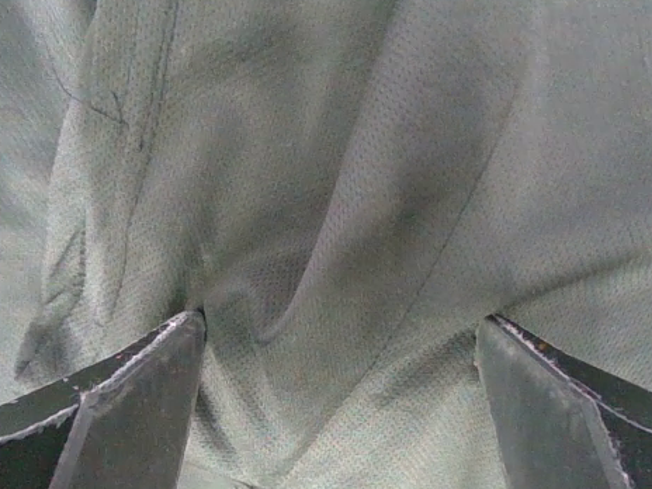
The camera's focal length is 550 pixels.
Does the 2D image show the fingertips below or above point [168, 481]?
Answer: above
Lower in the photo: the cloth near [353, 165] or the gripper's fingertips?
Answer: the gripper's fingertips
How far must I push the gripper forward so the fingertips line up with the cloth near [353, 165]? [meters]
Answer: 0.021 m
